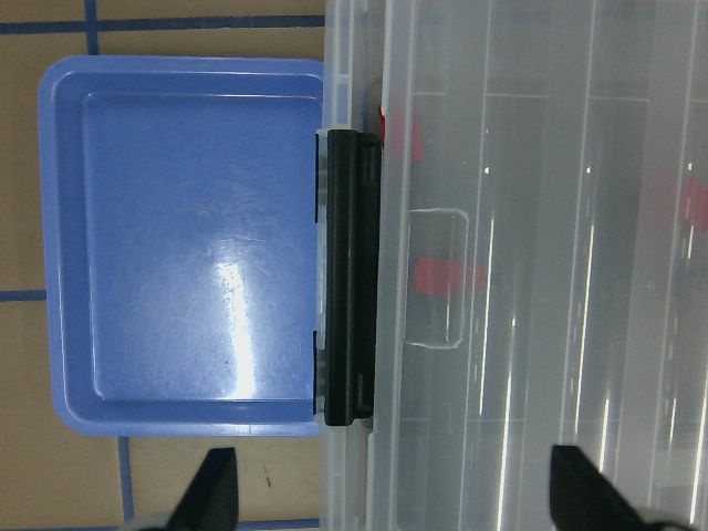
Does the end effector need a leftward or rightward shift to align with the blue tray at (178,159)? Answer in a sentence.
With respect to the fingers, the blue tray at (178,159) is located on the left.
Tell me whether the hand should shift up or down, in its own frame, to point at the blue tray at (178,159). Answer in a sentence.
To aim directly at the blue tray at (178,159), the end effector must shift, in its own frame, up.
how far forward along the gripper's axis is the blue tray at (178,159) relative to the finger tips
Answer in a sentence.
In the pointing direction, the distance still to close between the jaws and the blue tray at (178,159) is 318 mm.
